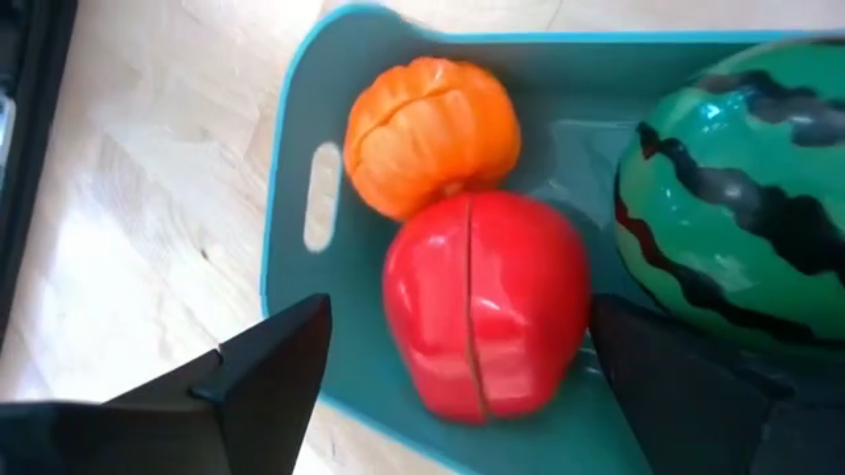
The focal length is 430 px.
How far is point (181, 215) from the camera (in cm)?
24.6
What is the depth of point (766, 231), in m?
0.07
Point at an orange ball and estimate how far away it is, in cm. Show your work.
Location: (432, 131)
Edge pixels: (345, 162), (511, 103)
Apparent span = √((511 − 345)² + (162 − 103)²) = 176 px
Real span ≈ 4.9 cm
Depth = focal length × real span ÷ apparent span = 430 × 4.9 ÷ 176 = 12.0 cm
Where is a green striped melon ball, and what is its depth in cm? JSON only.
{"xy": [732, 176], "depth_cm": 6.8}
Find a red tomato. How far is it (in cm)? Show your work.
Location: (485, 283)
Edge pixels: (478, 194), (497, 416)
Apparent span = √((497 − 478)² + (416 − 194)²) = 223 px
Real span ≈ 5.5 cm
Depth = focal length × real span ÷ apparent span = 430 × 5.5 ÷ 223 = 10.6 cm
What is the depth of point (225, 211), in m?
0.23
